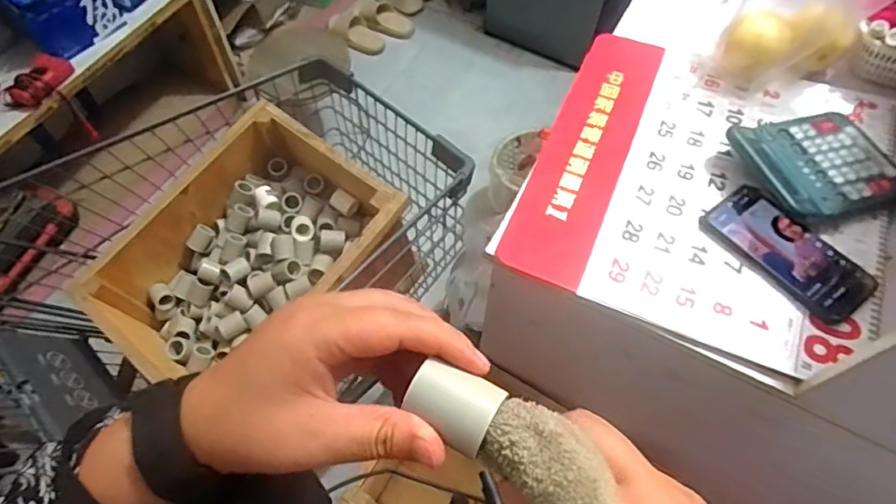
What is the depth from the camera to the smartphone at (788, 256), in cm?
61.8
